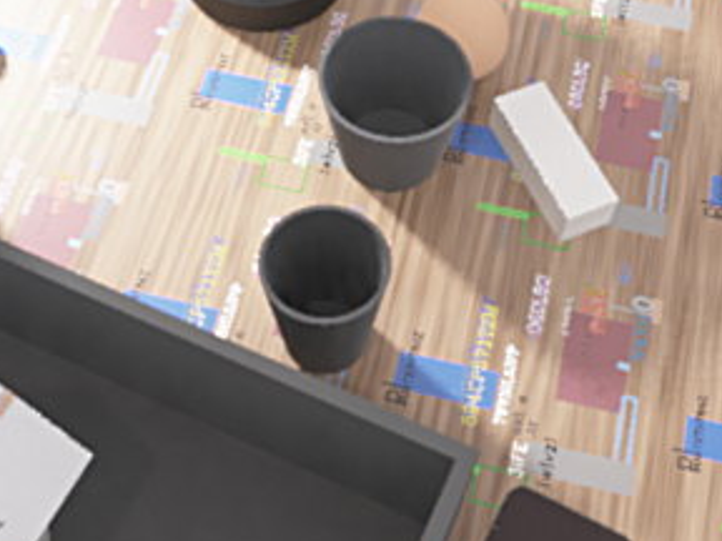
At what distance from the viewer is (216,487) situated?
25.03 inches

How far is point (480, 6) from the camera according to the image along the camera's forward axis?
28.35 inches

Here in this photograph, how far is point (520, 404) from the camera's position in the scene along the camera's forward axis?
665 millimetres

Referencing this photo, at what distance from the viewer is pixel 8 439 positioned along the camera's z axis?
0.519 metres

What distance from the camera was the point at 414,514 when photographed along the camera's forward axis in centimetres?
62.2
